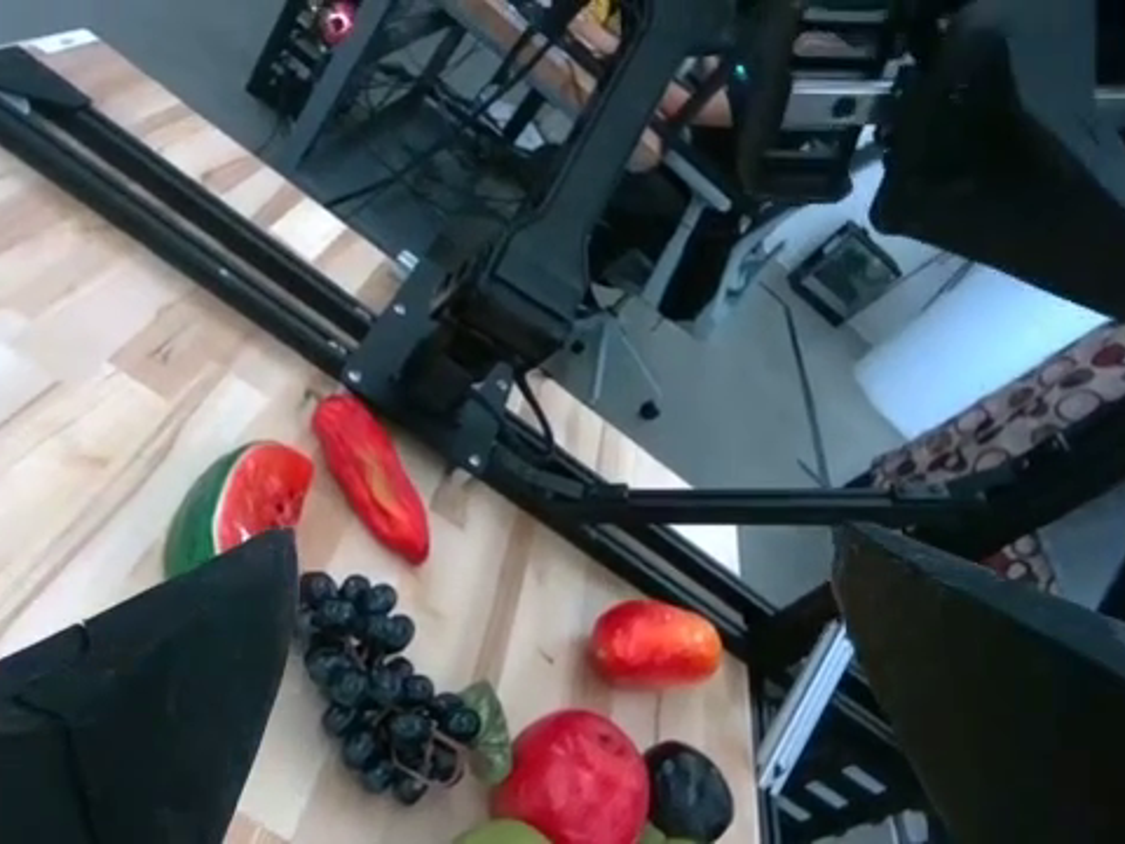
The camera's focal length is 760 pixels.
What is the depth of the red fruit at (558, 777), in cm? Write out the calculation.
True size ≈ 7.4 cm
Edges: (509, 777), (648, 777)
Size in pixels = 648 - 509 = 139 px
Distance = focal length · true size / size in pixels = 760 · 7.4 / 139 = 40.5 cm
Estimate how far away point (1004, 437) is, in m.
2.88
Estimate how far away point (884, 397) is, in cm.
414.6
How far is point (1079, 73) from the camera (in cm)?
16.1
